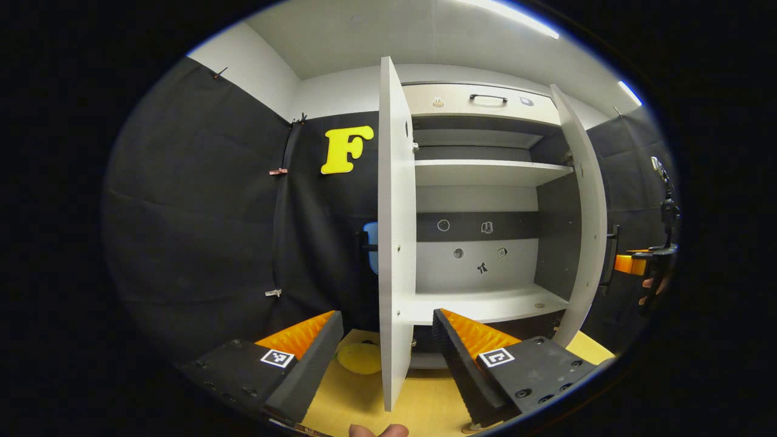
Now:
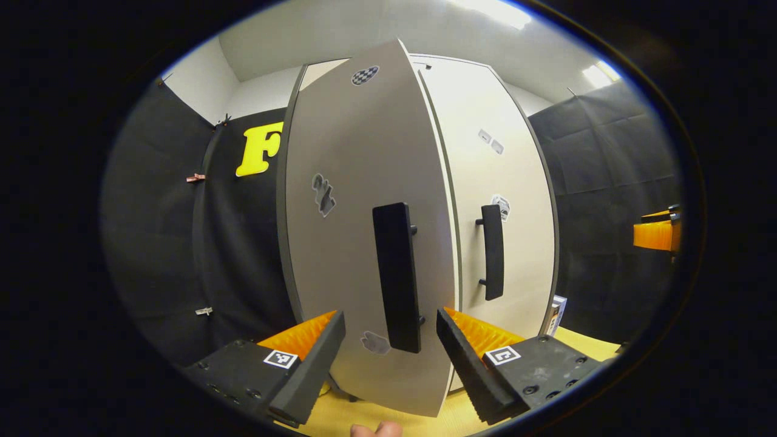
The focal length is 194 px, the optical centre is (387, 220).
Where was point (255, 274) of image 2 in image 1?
[334, 260]
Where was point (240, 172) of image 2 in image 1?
[325, 170]
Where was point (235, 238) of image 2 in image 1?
[318, 228]
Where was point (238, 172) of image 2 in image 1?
[323, 170]
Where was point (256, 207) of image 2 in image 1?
[341, 202]
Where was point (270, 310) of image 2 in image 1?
[340, 294]
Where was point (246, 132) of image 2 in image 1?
[328, 133]
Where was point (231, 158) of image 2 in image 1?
[313, 156]
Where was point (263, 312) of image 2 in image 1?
[332, 295]
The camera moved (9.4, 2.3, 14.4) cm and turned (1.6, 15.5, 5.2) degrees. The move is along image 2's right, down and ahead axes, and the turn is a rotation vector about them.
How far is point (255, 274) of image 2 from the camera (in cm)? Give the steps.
In image 1: (334, 260)
Lens distortion: too large to triangulate
Depth by eye ≈ 68.2 cm
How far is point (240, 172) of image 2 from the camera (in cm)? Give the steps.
In image 1: (325, 170)
Lens distortion: too large to triangulate
Depth by eye ≈ 69.9 cm
